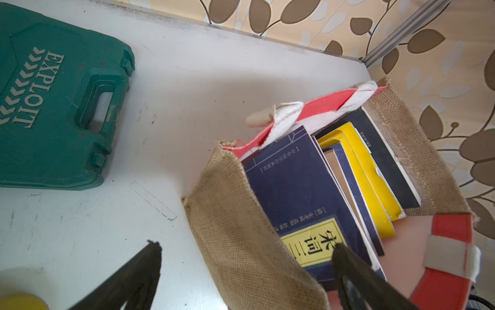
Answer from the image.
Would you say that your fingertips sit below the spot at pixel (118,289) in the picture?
no
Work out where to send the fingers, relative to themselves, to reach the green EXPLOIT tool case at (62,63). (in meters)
left: 0.277, up: 0.084, forward: 0.226
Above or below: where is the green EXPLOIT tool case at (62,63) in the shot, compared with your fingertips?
above
